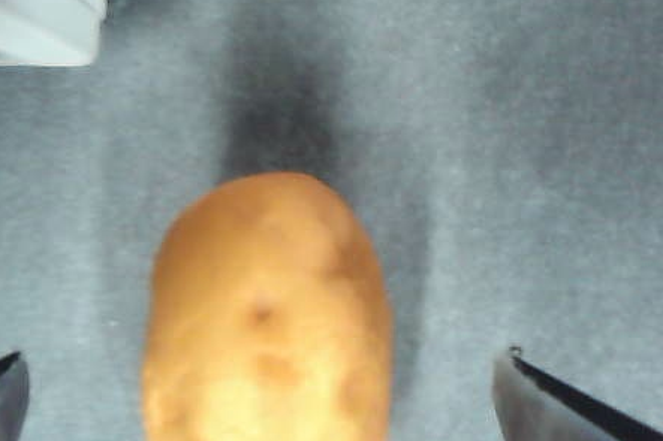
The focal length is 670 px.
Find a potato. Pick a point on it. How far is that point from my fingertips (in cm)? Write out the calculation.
Where the fingertips would meet: at (268, 370), depth ≈ 13.4 cm
Potato: at (271, 355), depth ≈ 14.8 cm
Forward = object depth − fingertip depth = 14.8 − 13.4 = 1.4 cm
Right of the fingertips ≈ 0.1 cm
Down from the fingertips ≈ 0.0 cm
Distance = √(forward² + right² + down²) = √(1.4² + 0.1² + 0.0²) = 1.4 cm
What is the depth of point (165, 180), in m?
0.207
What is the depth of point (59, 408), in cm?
21.4
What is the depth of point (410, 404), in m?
0.199
